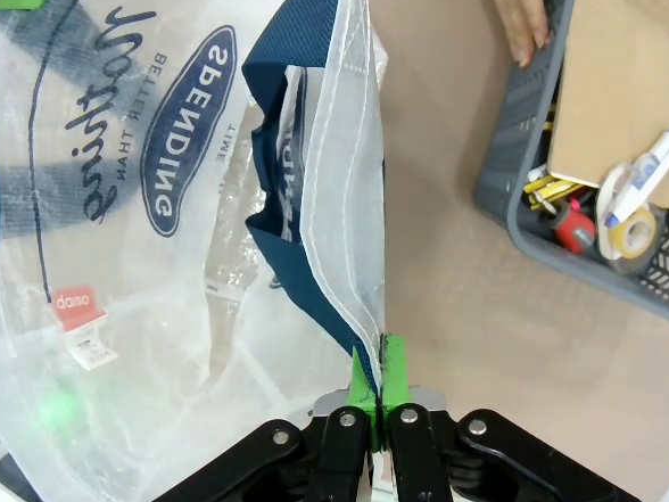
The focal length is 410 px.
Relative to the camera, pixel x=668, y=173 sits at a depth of 28.2 centimetres.
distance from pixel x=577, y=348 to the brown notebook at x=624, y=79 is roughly 28.1 centimetres
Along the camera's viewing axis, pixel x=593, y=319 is 38.0 centimetres out.
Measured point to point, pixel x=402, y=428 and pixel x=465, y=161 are 29.6 centimetres apart.
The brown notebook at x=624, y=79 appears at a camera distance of 27.9 centimetres.
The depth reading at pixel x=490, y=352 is 38.9 centimetres.
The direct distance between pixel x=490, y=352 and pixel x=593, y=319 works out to 12.5 centimetres.
